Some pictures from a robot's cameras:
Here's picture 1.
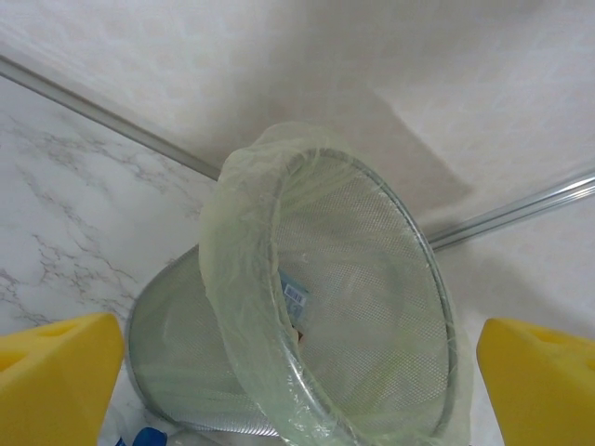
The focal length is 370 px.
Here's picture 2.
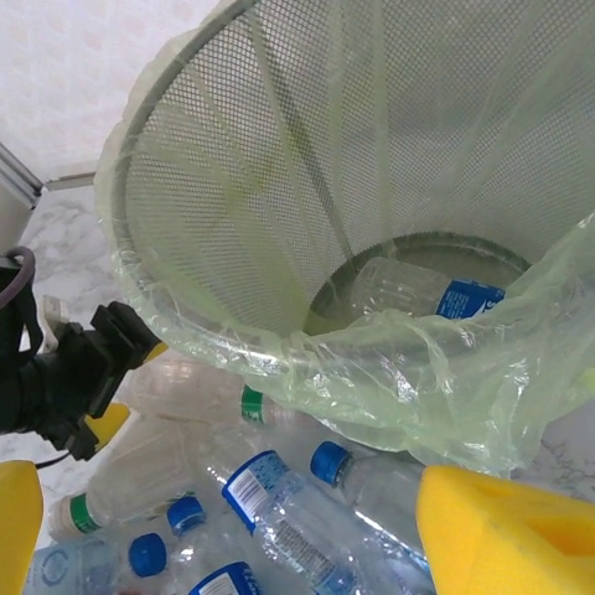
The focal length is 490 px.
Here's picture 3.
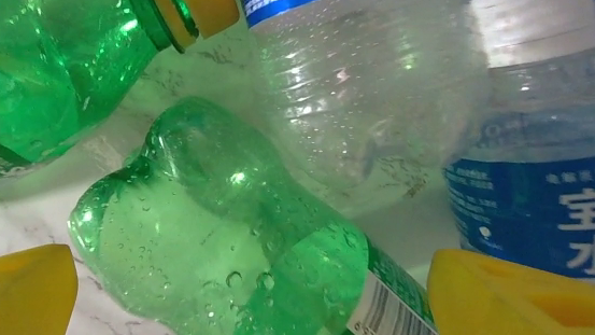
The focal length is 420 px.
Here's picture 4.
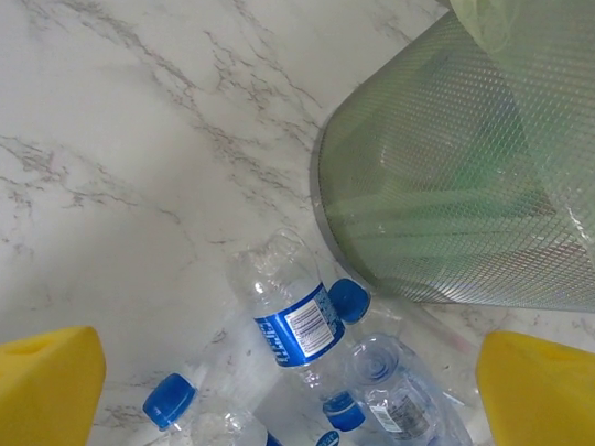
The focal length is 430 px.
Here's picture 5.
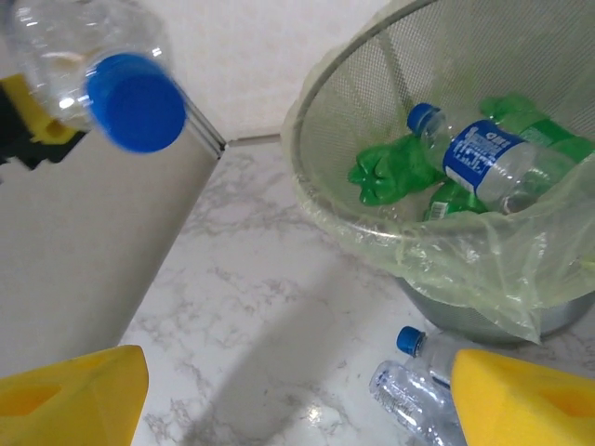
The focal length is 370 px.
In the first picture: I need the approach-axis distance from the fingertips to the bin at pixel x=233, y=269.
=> About 123 millimeters, forward only.
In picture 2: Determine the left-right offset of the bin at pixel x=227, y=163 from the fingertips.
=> It's 3 millimeters left.
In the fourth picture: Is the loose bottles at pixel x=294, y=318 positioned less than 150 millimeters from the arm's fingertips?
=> no
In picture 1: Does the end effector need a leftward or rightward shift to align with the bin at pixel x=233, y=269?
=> Confirmed: left.
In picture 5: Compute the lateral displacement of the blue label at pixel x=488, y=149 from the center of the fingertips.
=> Maybe 147 millimeters right.
